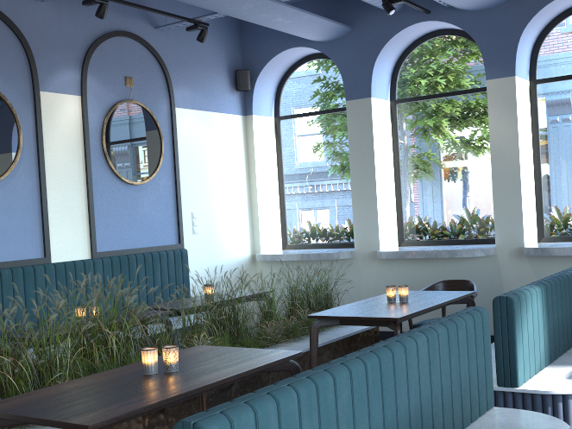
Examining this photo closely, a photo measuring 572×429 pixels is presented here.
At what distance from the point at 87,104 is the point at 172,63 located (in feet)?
4.47

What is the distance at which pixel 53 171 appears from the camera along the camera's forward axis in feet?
22.7

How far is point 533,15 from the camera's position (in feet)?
24.4

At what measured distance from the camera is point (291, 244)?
9.67 metres

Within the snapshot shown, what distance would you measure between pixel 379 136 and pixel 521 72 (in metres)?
1.67

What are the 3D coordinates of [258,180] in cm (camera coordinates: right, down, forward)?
(-34, -41, 935)

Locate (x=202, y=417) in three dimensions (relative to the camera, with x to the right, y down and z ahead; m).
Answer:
(-0.22, 0.53, 2.01)

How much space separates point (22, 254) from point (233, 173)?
10.3ft

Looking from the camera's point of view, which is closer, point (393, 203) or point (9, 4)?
point (9, 4)

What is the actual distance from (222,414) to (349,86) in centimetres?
687

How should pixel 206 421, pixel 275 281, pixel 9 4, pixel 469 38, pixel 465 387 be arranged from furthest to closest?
pixel 275 281
pixel 469 38
pixel 9 4
pixel 465 387
pixel 206 421

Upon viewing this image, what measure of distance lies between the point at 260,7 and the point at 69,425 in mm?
5220

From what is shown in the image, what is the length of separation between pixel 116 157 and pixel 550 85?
4.45 meters

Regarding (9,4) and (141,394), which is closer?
(141,394)

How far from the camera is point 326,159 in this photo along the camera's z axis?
934 cm

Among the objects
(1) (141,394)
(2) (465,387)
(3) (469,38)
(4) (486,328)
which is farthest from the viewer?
(3) (469,38)

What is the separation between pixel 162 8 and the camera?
8225 millimetres

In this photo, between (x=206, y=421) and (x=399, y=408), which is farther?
(x=399, y=408)

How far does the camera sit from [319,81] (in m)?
9.35

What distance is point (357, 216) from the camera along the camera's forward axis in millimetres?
8571

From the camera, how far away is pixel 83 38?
7273mm

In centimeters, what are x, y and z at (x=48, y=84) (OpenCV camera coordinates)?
(-213, -117, 690)

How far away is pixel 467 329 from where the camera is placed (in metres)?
3.51
